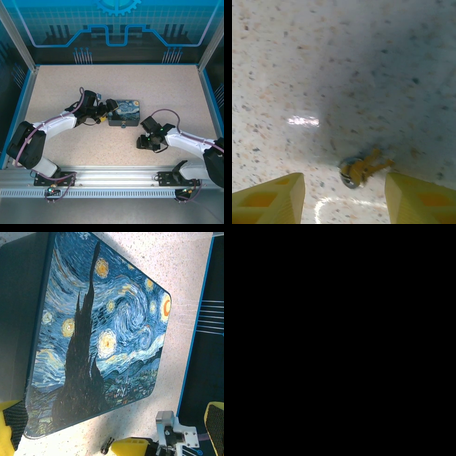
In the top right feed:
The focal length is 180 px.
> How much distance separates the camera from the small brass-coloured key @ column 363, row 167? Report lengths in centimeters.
Approximately 9.6 cm.
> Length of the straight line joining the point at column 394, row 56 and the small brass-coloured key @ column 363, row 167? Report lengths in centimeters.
My estimate is 5.7 cm.
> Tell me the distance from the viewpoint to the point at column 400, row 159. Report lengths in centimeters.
The depth is 9.1 cm.
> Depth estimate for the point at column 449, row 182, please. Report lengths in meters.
The point at column 449, row 182 sits about 0.088 m away.
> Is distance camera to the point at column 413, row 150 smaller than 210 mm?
yes
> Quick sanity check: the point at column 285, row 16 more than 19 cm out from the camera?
no
